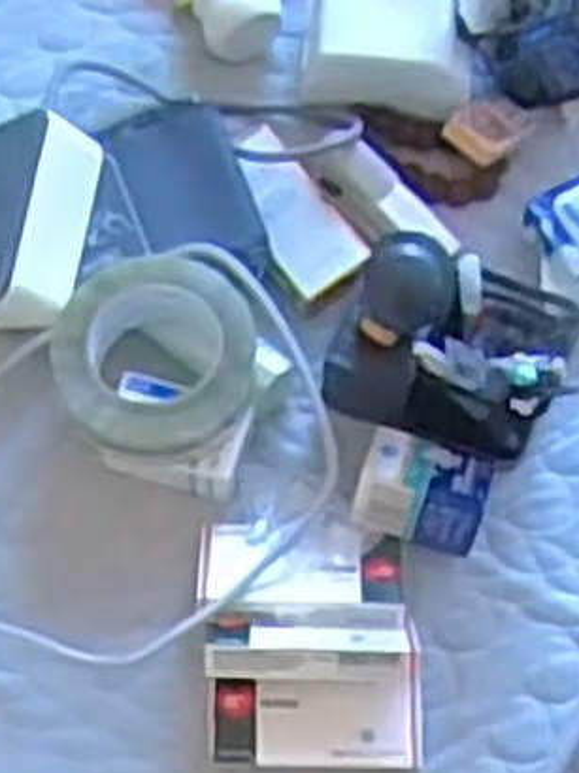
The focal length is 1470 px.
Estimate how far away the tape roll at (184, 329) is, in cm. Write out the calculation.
Edge pixels: (49, 352), (255, 352)
Actual size ≈ 12.5 cm
Size in the image = 255 - 49 = 206 px
Distance = focal length * actual size / size in the image = 1470 * 12.5 / 206 = 89.2 cm
